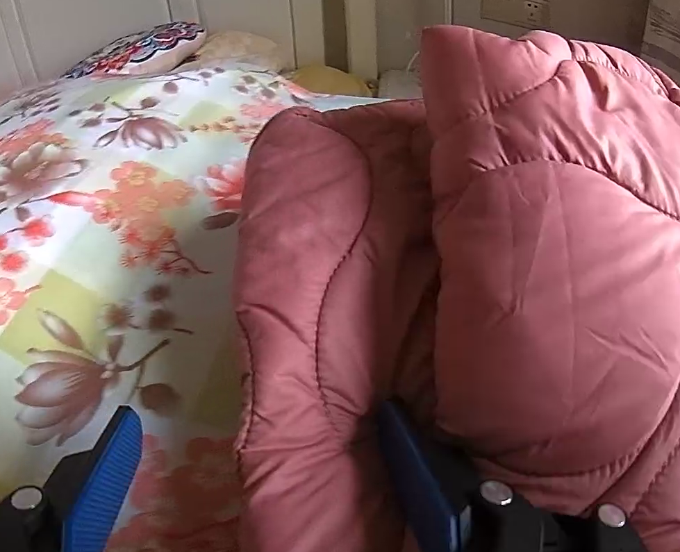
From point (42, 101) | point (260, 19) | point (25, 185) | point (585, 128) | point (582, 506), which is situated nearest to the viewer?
point (582, 506)

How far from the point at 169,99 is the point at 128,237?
0.168 meters

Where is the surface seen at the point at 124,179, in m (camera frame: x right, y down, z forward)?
(-0.139, -0.066, 0.251)

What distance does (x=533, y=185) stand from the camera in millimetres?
97

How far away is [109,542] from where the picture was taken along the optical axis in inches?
4.58

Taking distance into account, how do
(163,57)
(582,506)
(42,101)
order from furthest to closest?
(163,57)
(42,101)
(582,506)

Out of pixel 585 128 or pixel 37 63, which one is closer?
pixel 585 128

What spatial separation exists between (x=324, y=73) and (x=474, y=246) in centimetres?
94.3

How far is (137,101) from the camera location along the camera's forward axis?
1.035ft

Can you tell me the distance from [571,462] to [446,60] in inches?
4.65

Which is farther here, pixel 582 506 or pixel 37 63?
pixel 37 63

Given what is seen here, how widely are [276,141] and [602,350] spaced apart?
0.125 meters

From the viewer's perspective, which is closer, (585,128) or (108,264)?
(585,128)

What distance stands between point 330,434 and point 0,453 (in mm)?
147

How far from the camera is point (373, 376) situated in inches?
4.51

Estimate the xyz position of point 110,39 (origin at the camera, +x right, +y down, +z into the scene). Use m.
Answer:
(-0.605, -0.688, 0.941)

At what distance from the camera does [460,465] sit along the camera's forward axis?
8.4cm

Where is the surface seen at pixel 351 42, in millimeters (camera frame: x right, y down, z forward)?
(50, -562, 922)

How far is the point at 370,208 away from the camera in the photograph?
0.443 feet

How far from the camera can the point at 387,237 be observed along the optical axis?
0.130 m

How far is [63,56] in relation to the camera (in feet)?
3.185

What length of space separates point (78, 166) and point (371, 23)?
2.853ft

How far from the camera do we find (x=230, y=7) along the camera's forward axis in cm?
88.3
